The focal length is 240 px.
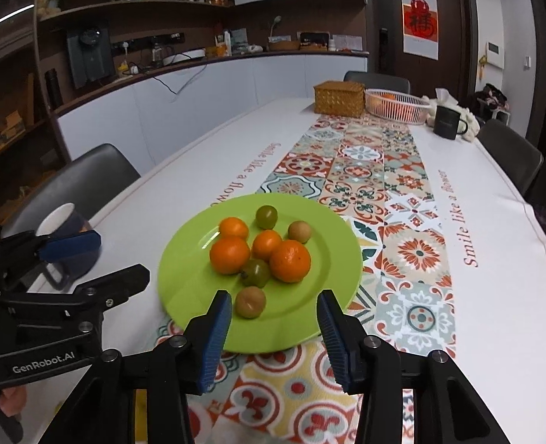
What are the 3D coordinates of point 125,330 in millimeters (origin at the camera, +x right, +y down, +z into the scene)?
(-158, 113, 200)

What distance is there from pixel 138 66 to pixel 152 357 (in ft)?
4.948

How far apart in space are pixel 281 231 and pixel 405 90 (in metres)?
1.129

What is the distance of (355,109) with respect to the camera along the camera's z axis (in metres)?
0.681

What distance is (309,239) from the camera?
0.900 feet

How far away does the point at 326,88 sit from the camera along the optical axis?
671 mm

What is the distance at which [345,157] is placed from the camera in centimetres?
45.6

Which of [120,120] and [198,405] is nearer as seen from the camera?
[198,405]

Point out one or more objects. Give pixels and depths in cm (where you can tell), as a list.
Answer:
- green plate (185,275): 24.1 cm
- big orange (229,255): 22.7 cm
- brown kiwi (250,302): 19.8 cm
- dark blue mug (63,228)

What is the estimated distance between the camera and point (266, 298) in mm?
221

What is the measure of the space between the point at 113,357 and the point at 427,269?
29.1 centimetres

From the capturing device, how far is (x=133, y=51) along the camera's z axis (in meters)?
1.019

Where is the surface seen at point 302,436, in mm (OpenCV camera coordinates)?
(22, 158, 123)

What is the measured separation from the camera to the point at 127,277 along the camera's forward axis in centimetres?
11.9

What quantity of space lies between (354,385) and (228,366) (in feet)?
0.477

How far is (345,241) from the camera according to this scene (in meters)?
0.252

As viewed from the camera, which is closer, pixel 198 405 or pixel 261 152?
pixel 198 405

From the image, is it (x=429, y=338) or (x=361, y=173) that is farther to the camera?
(x=361, y=173)
